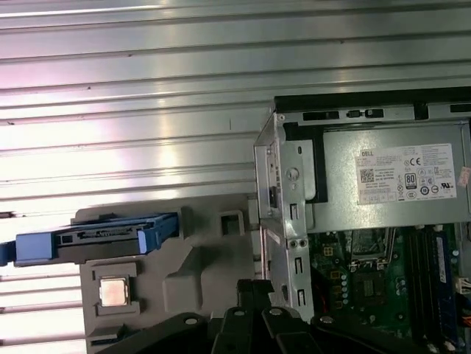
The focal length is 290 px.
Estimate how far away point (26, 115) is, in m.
0.38
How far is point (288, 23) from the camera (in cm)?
39.2
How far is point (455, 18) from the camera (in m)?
0.40
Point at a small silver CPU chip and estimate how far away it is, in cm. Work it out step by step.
Location: (113, 287)
Edge pixels: (99, 292), (128, 292)
Apparent size = 128 - 99 = 29 px
Real size ≈ 3.4 cm
Distance = focal length × real size / apparent size = 290 × 3.4 / 29 = 34.0 cm
